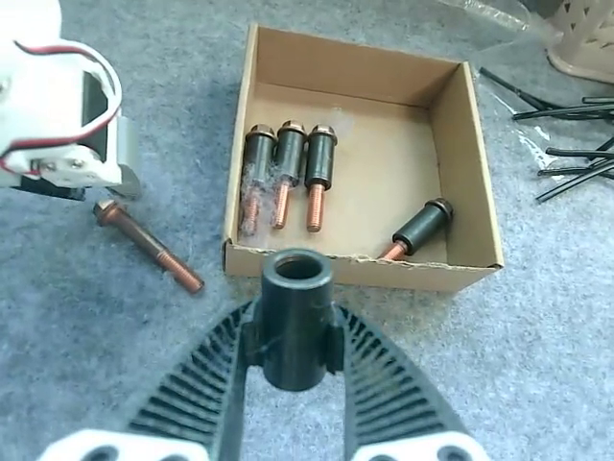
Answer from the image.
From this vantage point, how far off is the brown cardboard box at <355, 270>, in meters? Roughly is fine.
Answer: 0.24 m
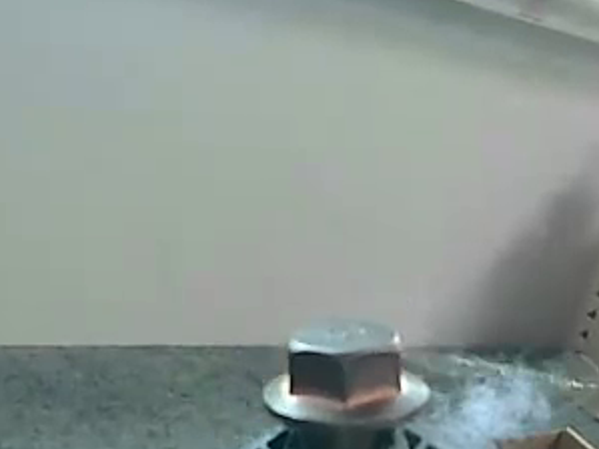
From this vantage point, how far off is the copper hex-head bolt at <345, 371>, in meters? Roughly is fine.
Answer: 0.13 m
